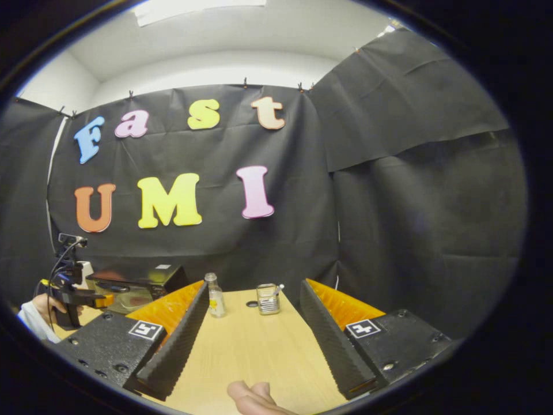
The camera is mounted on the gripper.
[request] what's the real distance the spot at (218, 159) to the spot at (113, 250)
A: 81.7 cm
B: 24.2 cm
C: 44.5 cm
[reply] A: 81.7 cm
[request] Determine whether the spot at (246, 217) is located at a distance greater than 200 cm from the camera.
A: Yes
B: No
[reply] B: No
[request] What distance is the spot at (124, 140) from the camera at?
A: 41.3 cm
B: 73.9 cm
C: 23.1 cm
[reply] B: 73.9 cm
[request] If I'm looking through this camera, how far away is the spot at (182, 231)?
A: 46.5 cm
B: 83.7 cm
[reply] B: 83.7 cm
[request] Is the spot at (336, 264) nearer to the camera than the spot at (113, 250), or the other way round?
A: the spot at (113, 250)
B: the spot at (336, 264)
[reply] A: the spot at (113, 250)
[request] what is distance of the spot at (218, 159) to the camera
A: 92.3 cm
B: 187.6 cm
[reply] A: 92.3 cm
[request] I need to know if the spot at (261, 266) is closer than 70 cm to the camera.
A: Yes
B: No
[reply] B: No
